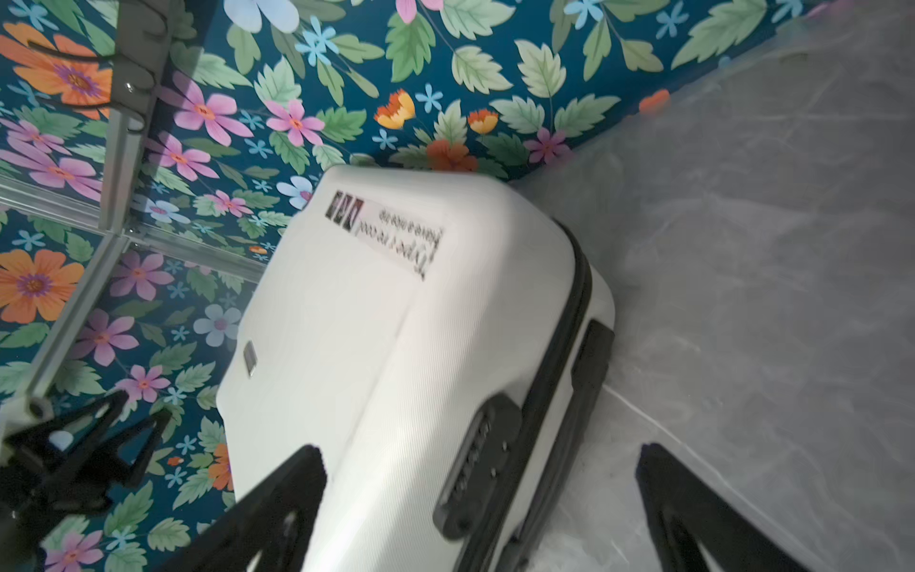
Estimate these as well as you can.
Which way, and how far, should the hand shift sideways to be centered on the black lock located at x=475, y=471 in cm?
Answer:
Right: 0.1 centimeters
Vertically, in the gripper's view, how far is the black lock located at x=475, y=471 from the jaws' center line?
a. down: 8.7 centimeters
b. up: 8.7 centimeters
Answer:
a. down: 8.7 centimeters
